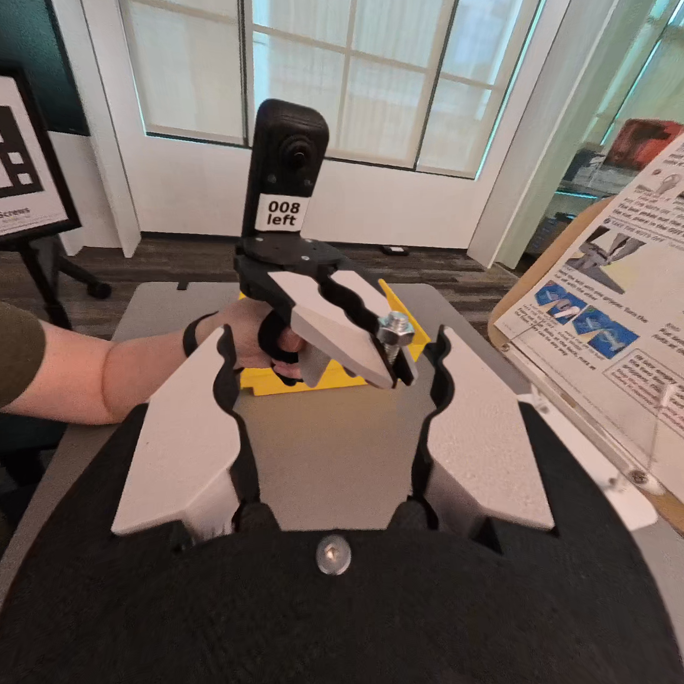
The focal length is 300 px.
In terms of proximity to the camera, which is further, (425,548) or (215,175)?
(215,175)

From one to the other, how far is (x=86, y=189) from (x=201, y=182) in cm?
77.0

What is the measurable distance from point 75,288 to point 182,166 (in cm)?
123.0

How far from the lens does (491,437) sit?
7.5 centimetres

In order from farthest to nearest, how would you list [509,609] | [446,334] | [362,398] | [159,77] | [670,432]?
[159,77] → [362,398] → [670,432] → [446,334] → [509,609]

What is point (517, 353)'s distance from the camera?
1.352 ft

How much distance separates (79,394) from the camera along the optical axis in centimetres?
33.4

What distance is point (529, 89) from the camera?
2.705 meters

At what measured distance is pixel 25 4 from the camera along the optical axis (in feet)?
2.720

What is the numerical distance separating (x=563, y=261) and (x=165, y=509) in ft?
1.627

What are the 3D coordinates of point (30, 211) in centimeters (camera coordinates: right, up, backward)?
(-68.3, 28.5, -64.8)

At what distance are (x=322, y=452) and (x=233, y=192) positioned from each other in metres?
2.720

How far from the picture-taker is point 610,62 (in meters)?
2.437

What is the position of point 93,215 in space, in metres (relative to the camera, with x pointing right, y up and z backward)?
(-1.835, 0.926, -2.189)

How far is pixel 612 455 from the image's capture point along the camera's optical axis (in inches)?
11.92

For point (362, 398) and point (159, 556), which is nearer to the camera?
point (159, 556)

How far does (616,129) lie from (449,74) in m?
2.063

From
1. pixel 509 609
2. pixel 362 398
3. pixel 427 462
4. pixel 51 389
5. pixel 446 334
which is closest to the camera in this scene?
pixel 509 609

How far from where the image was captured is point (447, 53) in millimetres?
2449

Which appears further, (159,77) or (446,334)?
(159,77)

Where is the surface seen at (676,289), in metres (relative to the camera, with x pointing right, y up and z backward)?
(0.334, 0.052, -0.306)

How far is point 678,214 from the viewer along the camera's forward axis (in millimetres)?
319

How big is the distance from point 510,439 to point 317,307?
4.30 inches
